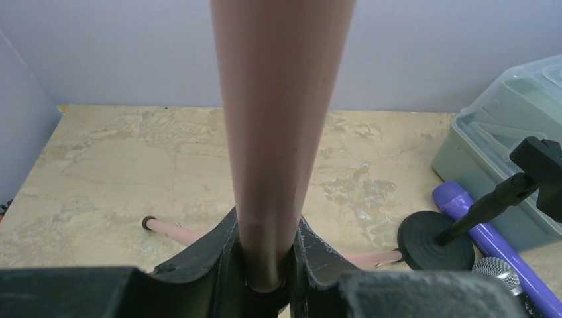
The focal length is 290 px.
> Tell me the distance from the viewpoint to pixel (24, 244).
0.390 meters.
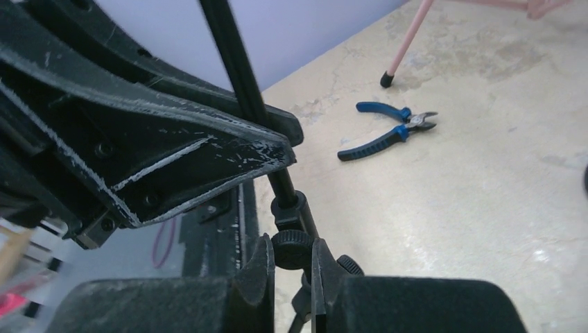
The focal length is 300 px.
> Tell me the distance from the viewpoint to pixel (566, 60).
0.393 meters.
